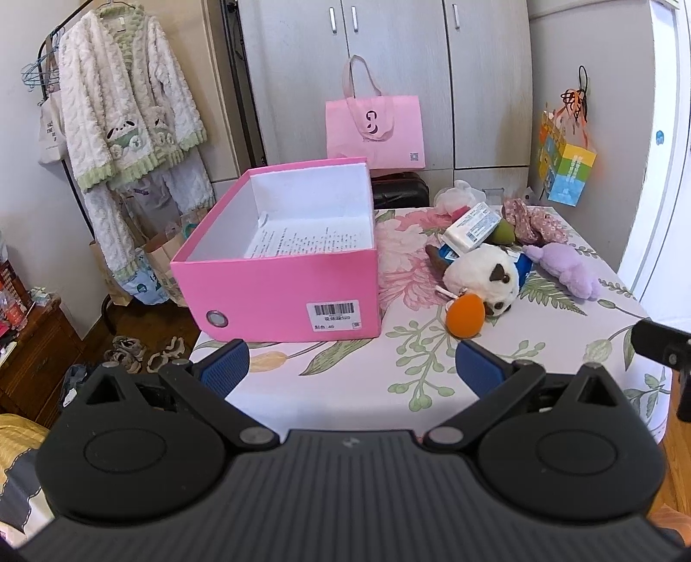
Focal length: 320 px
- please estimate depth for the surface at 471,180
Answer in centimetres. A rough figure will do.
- Along the camera's viewing axis, the surface at 471,180 is 119 centimetres out.
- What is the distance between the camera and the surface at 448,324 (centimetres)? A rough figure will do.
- The depth of the surface at 448,324 is 31 centimetres.
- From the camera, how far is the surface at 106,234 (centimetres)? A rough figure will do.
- Along the camera's viewing axis, the surface at 106,234 is 82 centimetres out.
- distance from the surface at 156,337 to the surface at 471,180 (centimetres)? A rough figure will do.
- The distance from the surface at 156,337 to the surface at 471,180 is 152 centimetres.
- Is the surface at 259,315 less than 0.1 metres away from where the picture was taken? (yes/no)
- No
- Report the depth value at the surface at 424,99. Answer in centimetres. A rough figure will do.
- The camera sees the surface at 424,99 at a depth of 101 centimetres.
